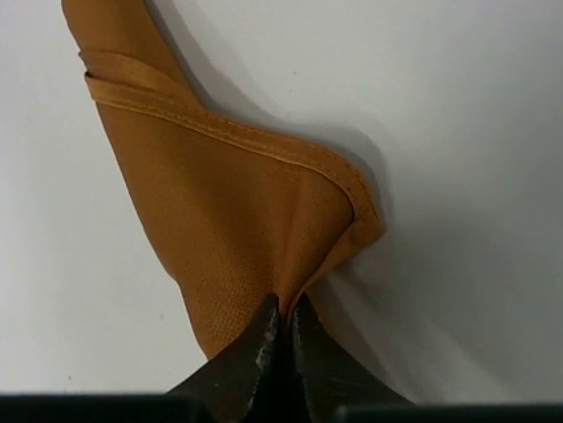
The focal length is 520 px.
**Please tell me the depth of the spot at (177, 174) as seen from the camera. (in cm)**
17.7 centimeters from the camera.

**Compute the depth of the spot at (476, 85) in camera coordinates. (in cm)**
Somewhere near 12.5 centimeters.

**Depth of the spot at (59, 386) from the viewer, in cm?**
Roughly 29.6 centimeters from the viewpoint.

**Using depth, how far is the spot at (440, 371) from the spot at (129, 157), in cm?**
They're about 12.7 centimeters apart.

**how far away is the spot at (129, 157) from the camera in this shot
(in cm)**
Around 19.0 centimeters.

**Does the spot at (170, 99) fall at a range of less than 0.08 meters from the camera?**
No

